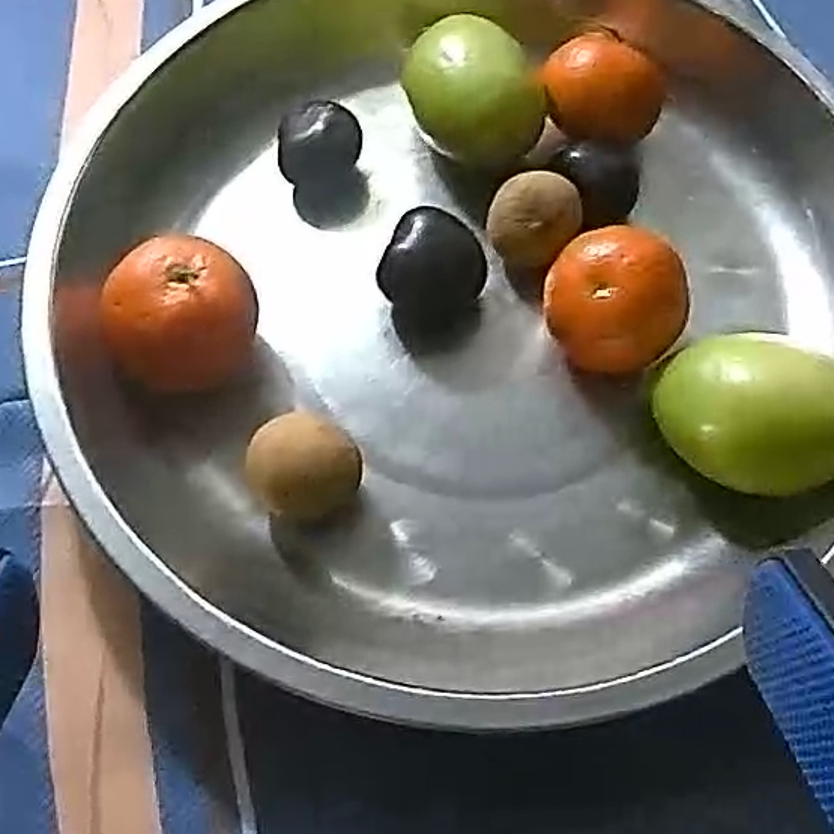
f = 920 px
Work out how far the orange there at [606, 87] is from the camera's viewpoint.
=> 25 centimetres
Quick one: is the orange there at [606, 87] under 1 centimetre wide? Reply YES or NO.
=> NO
